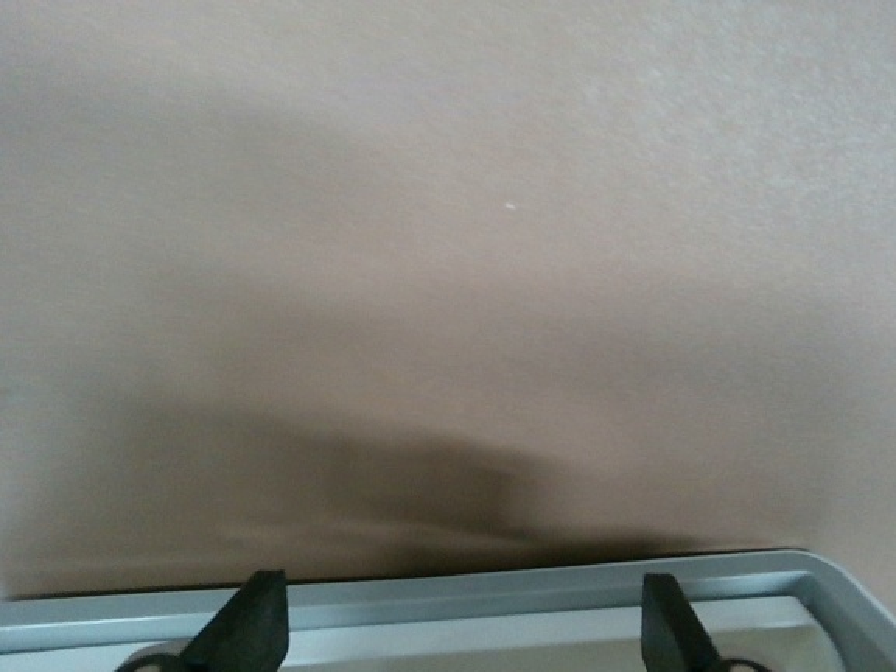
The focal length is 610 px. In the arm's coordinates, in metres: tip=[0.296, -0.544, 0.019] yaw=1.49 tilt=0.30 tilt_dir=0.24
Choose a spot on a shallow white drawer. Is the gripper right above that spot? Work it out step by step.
Shallow white drawer: pixel (469, 598)
Going straight down, the gripper lands at: (460, 537)
Offset right in the image: about 0.001 m
Offset up in the image: about -0.015 m
Image right, in the arm's axes = (cos(yaw), sin(yaw)) = (cos(1.49), sin(1.49)) = (0.081, 0.997)
Image up, in the arm's axes = (-sin(yaw), cos(yaw)) = (-0.997, 0.081)
Move = offset right * image right + offset up * image up = 0.001 * (0.081, 0.997) + (-0.015) * (-0.997, 0.081) = (0.015, 0.000) m
Goal = tip + move = (0.296, -0.544) + (0.015, 0.000) = (0.311, -0.544) m
Distance to move = sqrt(0.015^2 + 0.000^2) = 0.015 m
Lined up (within 0.02 m)? 0.015 < 0.02, so yes
